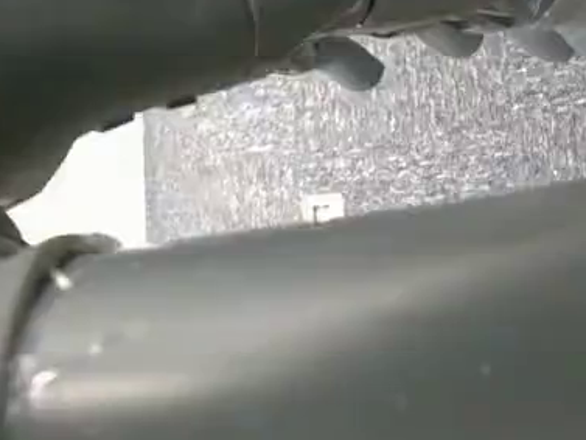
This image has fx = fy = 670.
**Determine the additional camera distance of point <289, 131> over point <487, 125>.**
Seen from the camera, point <289, 131> lies further off than point <487, 125> by about 254mm.

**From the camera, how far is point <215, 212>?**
In this image, the depth of point <215, 212> is roughly 1045mm.

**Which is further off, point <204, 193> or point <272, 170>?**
Depth comparison of point <204, 193> and point <272, 170>: the farther is point <204, 193>.

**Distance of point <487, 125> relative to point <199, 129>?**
Between point <199, 129> and point <487, 125>, the distance is 550mm.

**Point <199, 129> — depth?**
The camera is separated from point <199, 129> by 1066mm.

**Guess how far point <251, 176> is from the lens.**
The z-distance from the camera to point <251, 176> is 956mm.

